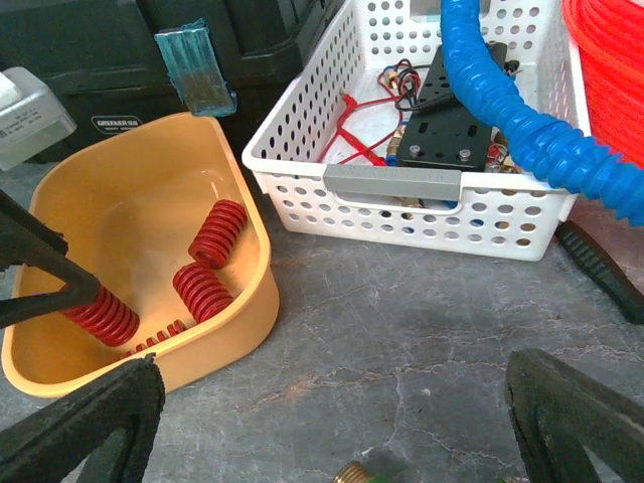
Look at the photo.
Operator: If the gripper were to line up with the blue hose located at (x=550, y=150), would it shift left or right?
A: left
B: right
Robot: B
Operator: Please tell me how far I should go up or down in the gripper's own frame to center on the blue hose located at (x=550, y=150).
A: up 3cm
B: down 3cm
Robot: A
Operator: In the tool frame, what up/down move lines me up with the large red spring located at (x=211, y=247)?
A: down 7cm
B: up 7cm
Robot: A
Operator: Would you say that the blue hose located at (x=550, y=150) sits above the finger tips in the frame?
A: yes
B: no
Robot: A
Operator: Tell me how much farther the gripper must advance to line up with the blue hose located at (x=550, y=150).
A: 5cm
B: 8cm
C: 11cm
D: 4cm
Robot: C
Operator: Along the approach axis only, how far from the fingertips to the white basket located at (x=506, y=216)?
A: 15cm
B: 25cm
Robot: A
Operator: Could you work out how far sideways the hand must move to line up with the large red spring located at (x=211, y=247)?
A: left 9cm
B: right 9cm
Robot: A
